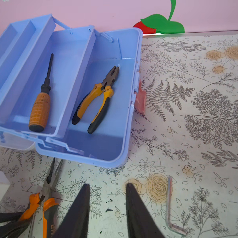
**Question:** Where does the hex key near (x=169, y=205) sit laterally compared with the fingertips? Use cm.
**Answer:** 9.5 to the right

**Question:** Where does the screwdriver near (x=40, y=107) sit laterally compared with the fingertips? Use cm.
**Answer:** 10.4 to the left

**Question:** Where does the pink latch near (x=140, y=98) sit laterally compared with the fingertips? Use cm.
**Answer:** 7.2 to the right

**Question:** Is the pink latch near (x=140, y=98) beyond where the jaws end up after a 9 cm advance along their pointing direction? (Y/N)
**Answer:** Y.

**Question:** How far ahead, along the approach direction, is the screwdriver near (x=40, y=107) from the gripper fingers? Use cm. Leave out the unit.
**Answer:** 13.6

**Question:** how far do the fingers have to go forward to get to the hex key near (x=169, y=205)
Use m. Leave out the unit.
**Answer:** 0.059

